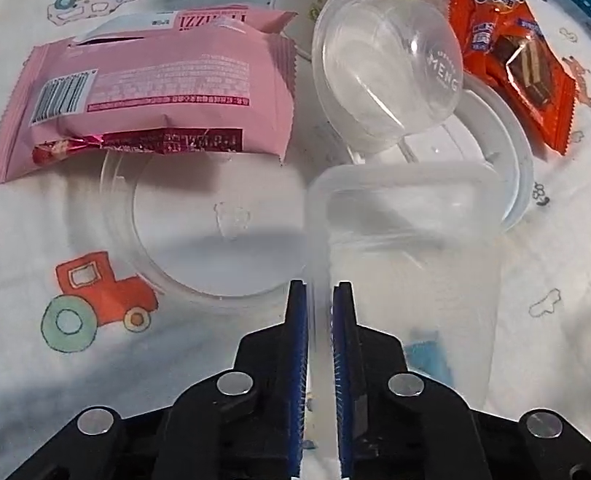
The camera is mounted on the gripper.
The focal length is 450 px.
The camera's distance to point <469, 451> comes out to 0.063 m.
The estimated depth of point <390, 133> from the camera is 0.171 m.
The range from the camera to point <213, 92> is 0.145 m.
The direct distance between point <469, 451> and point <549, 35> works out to 0.323 m.
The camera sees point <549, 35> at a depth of 0.273 m.
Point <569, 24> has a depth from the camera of 0.288 m.
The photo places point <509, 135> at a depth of 0.200 m.
